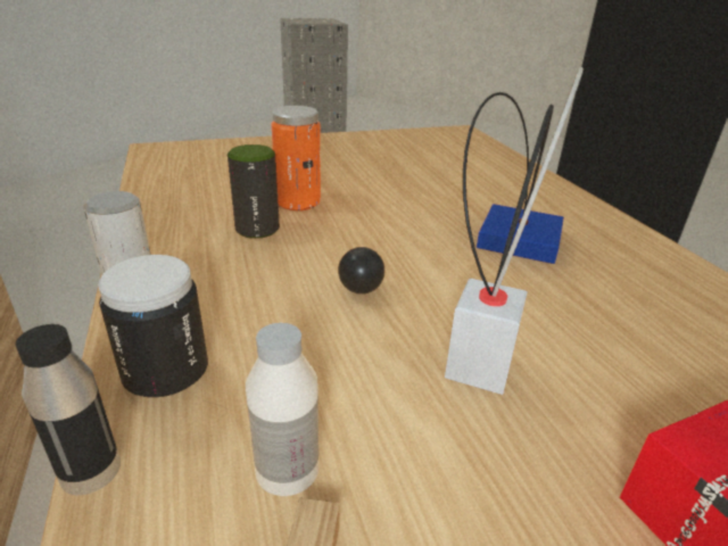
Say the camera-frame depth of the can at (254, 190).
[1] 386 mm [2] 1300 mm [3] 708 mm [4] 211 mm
[3]
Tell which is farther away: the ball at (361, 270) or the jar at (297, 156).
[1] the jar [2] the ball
[1]
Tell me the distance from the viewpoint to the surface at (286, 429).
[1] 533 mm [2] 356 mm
[2]
